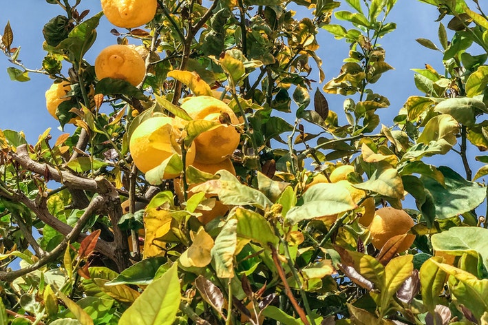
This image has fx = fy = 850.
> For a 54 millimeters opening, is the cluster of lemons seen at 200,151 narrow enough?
nope
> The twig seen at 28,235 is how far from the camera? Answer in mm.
1242 millimeters
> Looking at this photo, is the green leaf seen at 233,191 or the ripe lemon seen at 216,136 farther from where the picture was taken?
the ripe lemon
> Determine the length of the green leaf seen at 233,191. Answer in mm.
77 millimeters
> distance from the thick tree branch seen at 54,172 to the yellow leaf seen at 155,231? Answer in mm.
295 millimeters
